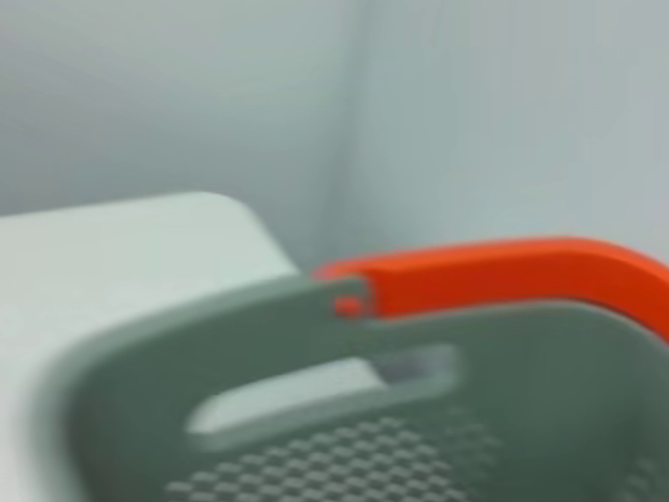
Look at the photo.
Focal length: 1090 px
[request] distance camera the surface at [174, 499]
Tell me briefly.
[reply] The depth is 38.8 cm.
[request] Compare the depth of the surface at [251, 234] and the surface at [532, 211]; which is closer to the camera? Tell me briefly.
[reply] The surface at [532, 211], by the look of it.
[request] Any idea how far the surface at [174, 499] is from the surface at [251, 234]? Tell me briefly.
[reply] About 34.3 cm.
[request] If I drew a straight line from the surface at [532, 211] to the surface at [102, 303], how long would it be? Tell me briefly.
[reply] Around 25.1 cm.
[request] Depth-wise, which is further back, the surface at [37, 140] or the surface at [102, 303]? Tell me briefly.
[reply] The surface at [37, 140] sits farther back.
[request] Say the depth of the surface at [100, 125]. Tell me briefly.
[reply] It's 77.0 cm away.
